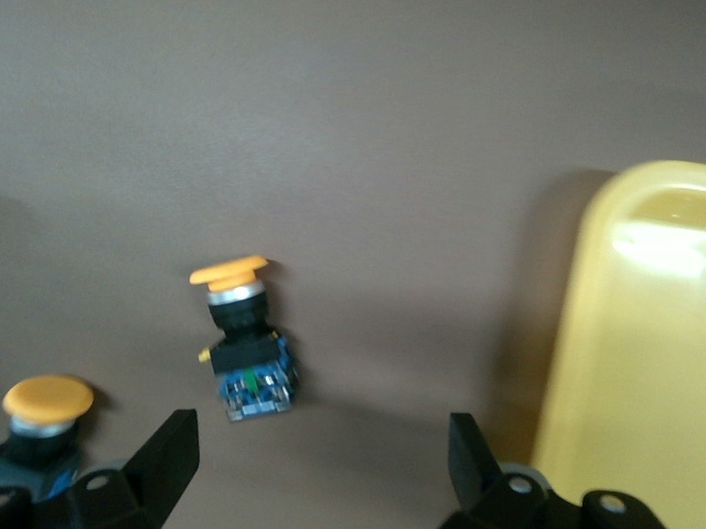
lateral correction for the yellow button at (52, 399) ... left: 0.149 meters
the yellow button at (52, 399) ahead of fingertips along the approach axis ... 0.060 meters
